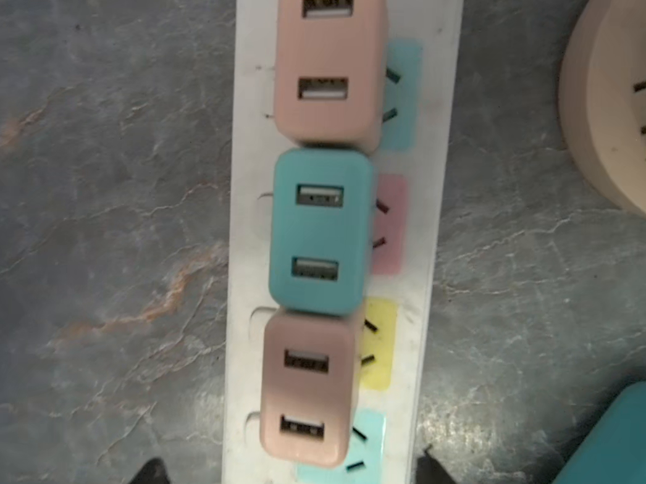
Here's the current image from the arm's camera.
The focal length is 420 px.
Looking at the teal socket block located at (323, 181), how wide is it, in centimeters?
That'd be about 2.6 cm.

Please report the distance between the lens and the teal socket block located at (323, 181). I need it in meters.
Looks like 0.109 m.

